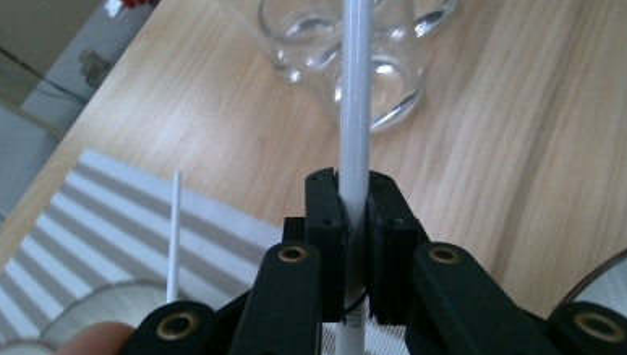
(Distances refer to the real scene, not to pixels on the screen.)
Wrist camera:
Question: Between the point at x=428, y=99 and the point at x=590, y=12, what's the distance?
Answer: 3.9 inches

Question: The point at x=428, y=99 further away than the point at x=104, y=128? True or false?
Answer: False

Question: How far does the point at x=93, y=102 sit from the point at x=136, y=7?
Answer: 80.6 inches

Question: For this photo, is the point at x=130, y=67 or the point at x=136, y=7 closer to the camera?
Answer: The point at x=130, y=67

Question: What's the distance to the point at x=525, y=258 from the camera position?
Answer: 6.2 inches

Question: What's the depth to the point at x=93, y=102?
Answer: 14.8 inches

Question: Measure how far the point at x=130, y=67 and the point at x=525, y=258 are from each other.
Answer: 15.6 inches

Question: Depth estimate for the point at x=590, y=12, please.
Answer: 7.6 inches

